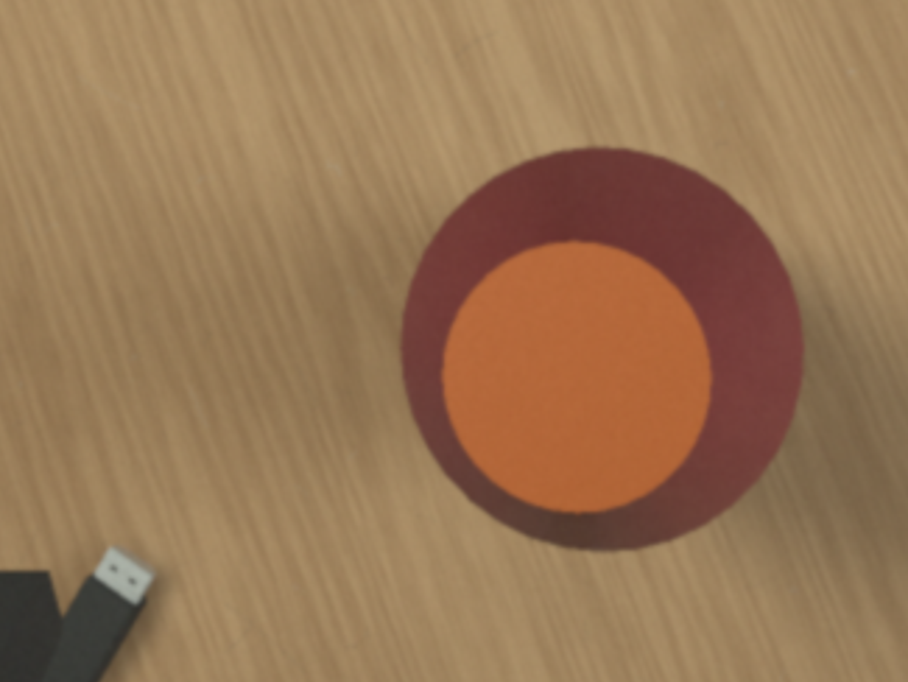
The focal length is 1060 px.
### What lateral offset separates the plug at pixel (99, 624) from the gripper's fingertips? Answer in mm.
108 millimetres left

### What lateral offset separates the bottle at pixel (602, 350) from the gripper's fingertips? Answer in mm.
12 millimetres right

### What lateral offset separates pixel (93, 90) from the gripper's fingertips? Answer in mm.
116 millimetres left

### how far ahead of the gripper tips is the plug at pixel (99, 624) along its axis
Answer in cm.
11.9 centimetres

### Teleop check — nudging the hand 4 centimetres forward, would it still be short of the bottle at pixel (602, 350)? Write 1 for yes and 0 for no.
0

